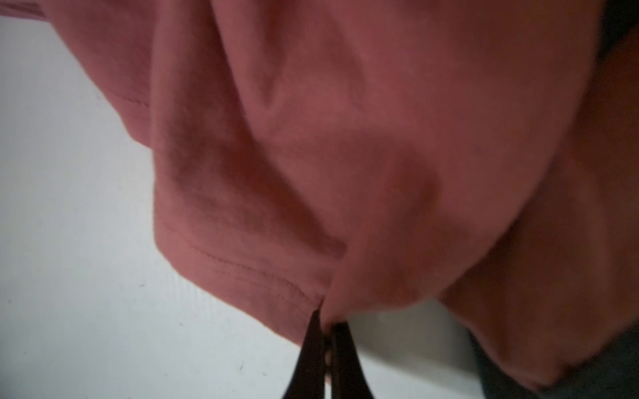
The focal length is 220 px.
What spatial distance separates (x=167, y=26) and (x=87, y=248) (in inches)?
5.26

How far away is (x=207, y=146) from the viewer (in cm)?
8.3

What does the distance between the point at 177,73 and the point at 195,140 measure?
0.071 ft

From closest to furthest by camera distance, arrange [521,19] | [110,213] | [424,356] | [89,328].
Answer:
[521,19]
[424,356]
[110,213]
[89,328]

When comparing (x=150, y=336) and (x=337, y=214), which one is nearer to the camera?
(x=337, y=214)

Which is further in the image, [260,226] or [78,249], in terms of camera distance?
[78,249]

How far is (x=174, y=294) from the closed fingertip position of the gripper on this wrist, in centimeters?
8.6

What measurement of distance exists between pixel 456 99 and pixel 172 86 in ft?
0.31

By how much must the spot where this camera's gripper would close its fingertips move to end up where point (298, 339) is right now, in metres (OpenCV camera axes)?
(-0.012, 0.012, 0.008)

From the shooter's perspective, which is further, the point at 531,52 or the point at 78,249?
the point at 78,249

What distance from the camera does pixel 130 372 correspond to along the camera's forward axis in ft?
0.48

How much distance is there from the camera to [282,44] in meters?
0.07

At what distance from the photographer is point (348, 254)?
86 mm

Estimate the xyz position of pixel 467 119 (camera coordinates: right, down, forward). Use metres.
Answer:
(0.044, -0.022, 0.069)

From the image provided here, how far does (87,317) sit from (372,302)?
188 mm

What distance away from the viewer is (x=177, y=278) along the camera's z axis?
0.12m

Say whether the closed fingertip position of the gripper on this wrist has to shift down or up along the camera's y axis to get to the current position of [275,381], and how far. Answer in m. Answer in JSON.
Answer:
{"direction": "down", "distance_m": 0.040}

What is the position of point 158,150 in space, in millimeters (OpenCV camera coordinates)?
(-64, -16, 84)

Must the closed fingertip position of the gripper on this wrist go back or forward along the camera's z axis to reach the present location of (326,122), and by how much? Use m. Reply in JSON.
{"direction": "back", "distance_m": 0.018}

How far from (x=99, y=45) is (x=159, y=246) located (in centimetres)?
8.4

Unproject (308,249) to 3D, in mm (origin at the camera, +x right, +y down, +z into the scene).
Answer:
(-7, 21, 89)

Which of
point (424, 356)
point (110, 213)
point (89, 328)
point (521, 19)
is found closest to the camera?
point (521, 19)

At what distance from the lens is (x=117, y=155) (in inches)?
4.39

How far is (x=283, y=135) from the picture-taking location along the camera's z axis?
80 millimetres

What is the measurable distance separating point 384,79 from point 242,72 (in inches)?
1.86

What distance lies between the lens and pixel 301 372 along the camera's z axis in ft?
0.20

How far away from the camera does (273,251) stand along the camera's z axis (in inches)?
3.60
